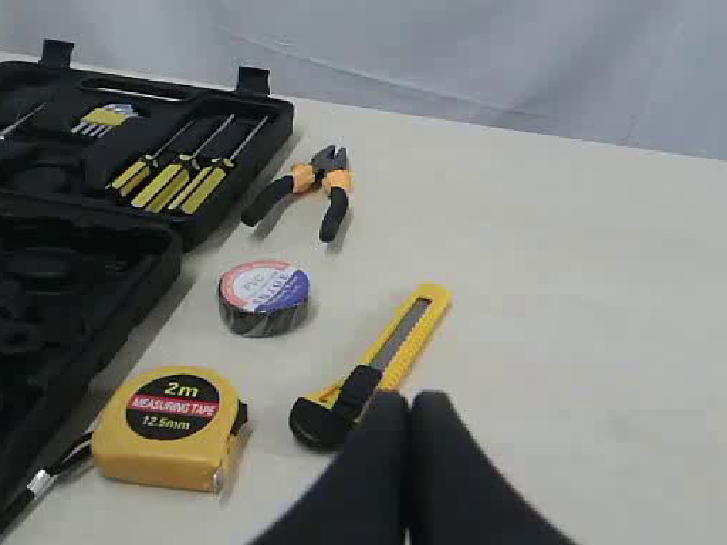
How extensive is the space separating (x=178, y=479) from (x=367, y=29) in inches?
33.18

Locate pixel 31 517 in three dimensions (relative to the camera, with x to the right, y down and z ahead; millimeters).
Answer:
(-139, 103, 303)

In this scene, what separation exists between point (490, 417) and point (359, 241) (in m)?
0.172

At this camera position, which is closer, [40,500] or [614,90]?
[40,500]

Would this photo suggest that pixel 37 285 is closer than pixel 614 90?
Yes

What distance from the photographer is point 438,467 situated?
8.9 cm

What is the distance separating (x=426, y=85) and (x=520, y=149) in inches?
18.37

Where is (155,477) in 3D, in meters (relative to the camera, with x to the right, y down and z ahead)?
(-0.091, 0.090, 0.314)

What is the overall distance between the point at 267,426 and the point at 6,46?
103.2cm

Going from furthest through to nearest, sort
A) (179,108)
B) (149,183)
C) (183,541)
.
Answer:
(179,108)
(149,183)
(183,541)

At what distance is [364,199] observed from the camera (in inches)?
21.02

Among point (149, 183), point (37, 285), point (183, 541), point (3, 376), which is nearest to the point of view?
point (183, 541)

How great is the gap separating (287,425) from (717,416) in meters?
0.227

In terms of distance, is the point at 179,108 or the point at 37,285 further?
the point at 179,108

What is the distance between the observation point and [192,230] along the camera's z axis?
0.455 meters

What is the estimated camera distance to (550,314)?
0.433 meters

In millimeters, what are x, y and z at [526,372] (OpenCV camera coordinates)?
(91, 56, 390)

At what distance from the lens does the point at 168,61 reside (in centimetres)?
109.5

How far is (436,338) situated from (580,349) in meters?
0.084

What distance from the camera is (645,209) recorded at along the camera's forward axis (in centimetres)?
54.9

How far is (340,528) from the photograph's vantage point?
0.074 metres

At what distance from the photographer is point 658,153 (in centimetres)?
63.4

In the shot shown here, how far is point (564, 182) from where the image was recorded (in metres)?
0.578
